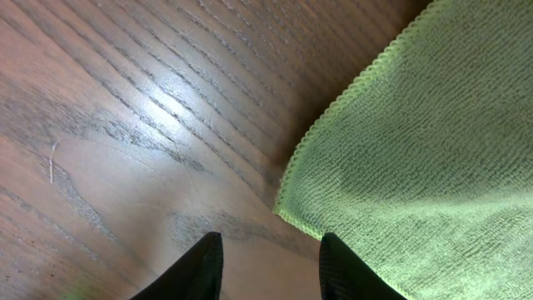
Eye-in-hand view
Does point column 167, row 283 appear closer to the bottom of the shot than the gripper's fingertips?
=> yes
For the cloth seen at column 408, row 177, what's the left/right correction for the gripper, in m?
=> 0.063 meters right
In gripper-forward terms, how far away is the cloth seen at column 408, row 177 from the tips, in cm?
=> 3.1 centimeters
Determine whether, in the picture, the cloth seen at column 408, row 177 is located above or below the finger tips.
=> above
